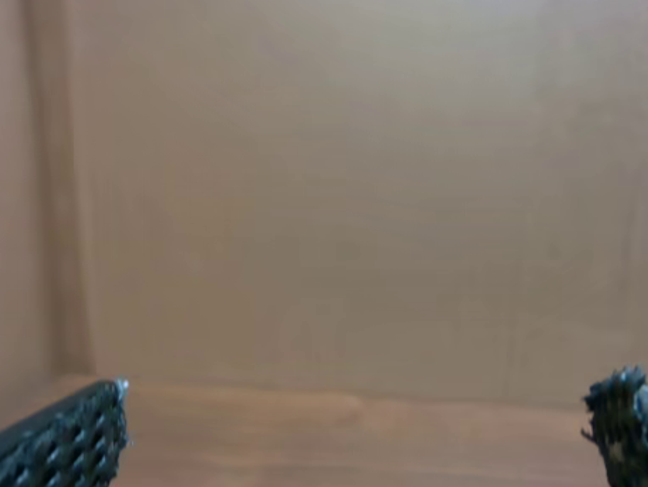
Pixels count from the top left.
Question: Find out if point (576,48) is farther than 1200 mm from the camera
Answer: no

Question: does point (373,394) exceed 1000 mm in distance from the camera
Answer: no

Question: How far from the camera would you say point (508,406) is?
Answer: around 668 mm

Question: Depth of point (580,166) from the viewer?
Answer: around 604 mm

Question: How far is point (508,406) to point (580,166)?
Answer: around 359 mm

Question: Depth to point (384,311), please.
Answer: around 688 mm

